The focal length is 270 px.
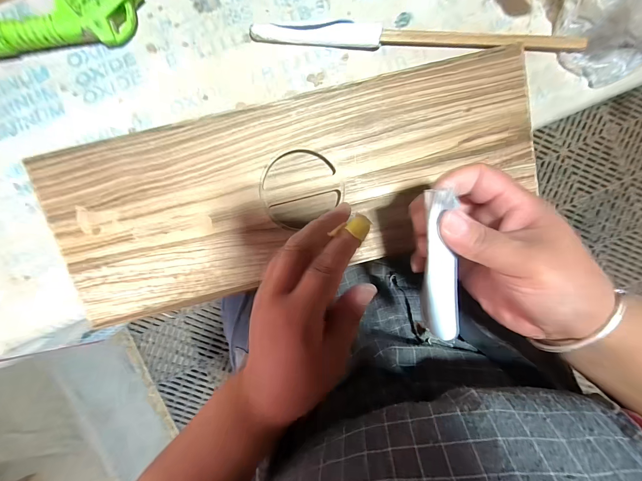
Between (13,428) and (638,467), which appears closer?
(638,467)

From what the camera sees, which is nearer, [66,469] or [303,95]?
[303,95]

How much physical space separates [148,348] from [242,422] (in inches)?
44.78

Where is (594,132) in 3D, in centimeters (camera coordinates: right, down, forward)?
(116.8, -46.2, 115.6)

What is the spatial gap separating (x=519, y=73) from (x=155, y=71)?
32.3 cm

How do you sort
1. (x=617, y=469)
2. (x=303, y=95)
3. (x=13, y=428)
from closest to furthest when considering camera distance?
(x=617, y=469)
(x=303, y=95)
(x=13, y=428)

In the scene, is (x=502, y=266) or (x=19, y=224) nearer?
(x=502, y=266)

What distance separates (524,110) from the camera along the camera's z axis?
245 millimetres

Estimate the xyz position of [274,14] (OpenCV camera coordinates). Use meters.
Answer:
(-0.042, -0.204, 0.244)

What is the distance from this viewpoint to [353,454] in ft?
0.549

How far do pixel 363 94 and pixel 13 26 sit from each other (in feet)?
0.949

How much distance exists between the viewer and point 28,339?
10.91 inches

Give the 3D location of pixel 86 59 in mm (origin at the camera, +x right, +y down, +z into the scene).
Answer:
(-210, -163, 242)

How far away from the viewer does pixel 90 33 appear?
0.226 m

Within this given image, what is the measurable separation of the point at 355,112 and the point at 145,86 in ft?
0.625

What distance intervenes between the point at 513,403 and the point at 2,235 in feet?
1.430

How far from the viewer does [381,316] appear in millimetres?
307

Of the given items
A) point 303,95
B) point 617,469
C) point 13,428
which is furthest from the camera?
point 13,428

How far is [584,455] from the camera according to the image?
0.455 feet

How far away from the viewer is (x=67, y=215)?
23.2cm

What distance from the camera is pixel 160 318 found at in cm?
108.6

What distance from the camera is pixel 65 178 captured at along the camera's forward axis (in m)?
0.227

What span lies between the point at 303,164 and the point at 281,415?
201mm
